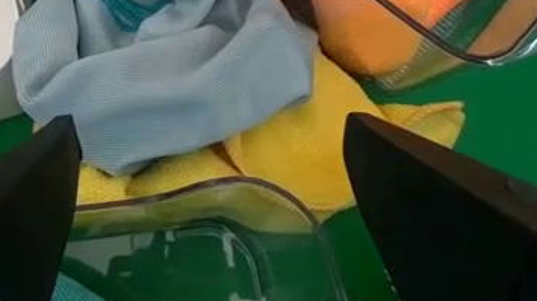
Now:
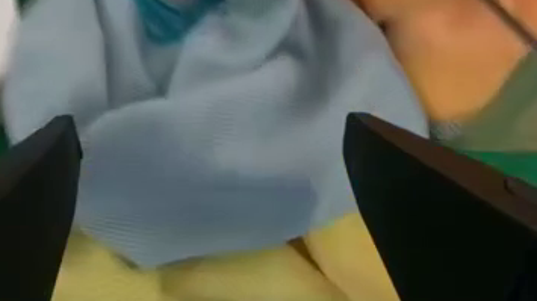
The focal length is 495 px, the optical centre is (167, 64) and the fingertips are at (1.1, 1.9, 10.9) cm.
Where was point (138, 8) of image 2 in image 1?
[107, 6]
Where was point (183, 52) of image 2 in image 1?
[139, 31]
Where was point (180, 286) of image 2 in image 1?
[137, 184]
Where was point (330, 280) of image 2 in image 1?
[238, 169]
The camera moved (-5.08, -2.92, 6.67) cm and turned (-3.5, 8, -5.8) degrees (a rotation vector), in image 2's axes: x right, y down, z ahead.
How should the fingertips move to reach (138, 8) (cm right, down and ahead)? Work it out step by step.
Match in image 1: (107, 6)
Lens distortion: small
Corrected for the turn = (107, 6) rotated by (3.5, -8, 5.8) degrees = (42, -36)
Shift in x = 42 − 138 = -96 px
Pixels from centre = 42 − 167 = -125 px
Depth = (focal length × move right − pixels from centre × move ahead) / shift = (495 × (-5.08) − (-125) × 6.67) / (-96) = (-2514.6 − (-833.75)) / (-96) = -1680.85 / (-96) = 17.5 cm
Right of the camera = (x − centre x) × depth / focal length = (138 − 167) × 17.5 / 495 = -1.0 cm
Down from the camera = (y − centre y) × depth / focal length = (8 − 64) × 17.5 / 495 = -2.0 cm
From the fingertips = (right, down, depth) − fingertips = (-1.0, -2.0, 17.5) − (1.1, 1.9, 10.9) = (-2.1, -3.9, 6.6) cm
Is that point where the fingertips would close? no
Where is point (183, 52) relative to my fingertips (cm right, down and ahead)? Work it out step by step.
Match in image 1: (139, 31)
Lens distortion: small
Corrected for the turn = (139, 31) rotated by (3.5, -8, 5.8) degrees = (74, -7)
Shift in x = 74 − 183 = -109 px
Pixels from centre = 74 − 167 = -93 px
Depth = (focal length × move right − pixels from centre × move ahead) / shift = (495 × (-5.08) − (-93) × 6.67) / (-109) = (-2514.6 − (-620.31)) / (-109) = -1894.29 / (-109) = 17.4 cm
Right of the camera = (x − centre x) × depth / focal length = (183 − 167) × 17.4 / 495 = 0.6 cm
Down from the camera = (y − centre y) × depth / focal length = (52 − 64) × 17.4 / 495 = -0.4 cm
From the fingertips = (right, down, depth) − fingertips = (0.6, -0.4, 17.4) − (1.1, 1.9, 10.9) = (-0.5, -2.3, 6.5) cm
Is that point where the fingertips would close? no
